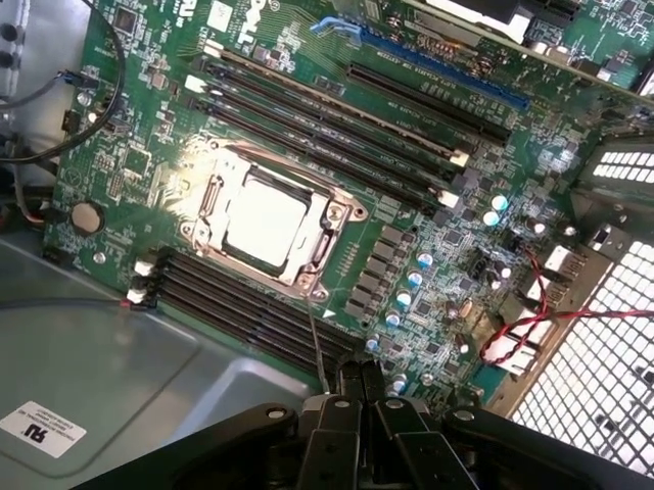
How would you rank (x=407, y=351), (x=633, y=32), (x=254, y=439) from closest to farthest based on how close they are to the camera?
(x=254, y=439), (x=633, y=32), (x=407, y=351)

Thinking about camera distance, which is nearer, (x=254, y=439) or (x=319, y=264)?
(x=254, y=439)

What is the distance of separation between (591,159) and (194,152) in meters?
0.217

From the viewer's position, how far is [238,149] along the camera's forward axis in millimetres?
227

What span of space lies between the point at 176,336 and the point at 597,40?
0.284m

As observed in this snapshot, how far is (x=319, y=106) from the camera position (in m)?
0.220

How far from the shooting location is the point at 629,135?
0.172 metres

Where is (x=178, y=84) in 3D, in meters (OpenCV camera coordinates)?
(-0.086, -0.096, 0.232)

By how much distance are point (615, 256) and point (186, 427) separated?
22.1 centimetres

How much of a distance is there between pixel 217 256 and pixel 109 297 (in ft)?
0.265

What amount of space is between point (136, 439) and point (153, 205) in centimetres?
13.7

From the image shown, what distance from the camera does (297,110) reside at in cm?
22.1

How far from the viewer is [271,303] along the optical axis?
0.250 metres

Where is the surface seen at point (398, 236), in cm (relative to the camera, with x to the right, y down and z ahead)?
(4.0, -0.7, 22.4)

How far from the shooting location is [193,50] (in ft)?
0.740

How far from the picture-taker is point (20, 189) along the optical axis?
236 mm

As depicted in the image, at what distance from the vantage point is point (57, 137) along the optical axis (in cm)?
26.9

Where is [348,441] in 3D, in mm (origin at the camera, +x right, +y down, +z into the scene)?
(5, 41, 86)

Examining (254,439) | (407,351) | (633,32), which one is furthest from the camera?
(407,351)

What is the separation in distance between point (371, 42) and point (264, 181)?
0.306ft

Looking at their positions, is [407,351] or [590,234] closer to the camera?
[590,234]

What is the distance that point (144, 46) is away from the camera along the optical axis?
0.754 ft

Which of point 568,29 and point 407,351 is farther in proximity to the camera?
point 407,351
